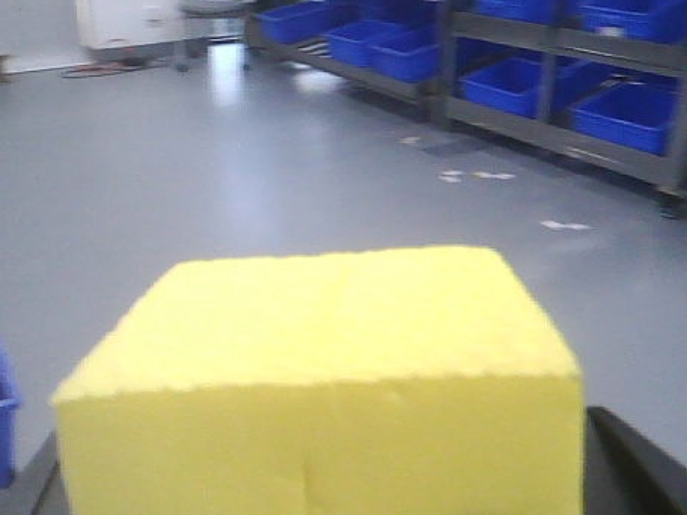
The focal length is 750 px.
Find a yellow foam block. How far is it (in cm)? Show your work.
Location: (321, 435)
Edges: (58, 444), (583, 444)
Span in pixels = 583 - 58 = 525 px
Real span ~ 5.3 cm
Distance from the camera = focal length * real span / span in pixels = 750 * 5.3 / 525 = 7.6 cm
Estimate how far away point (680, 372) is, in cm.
174.6
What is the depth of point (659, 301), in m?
2.026
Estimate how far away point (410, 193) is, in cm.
276.2
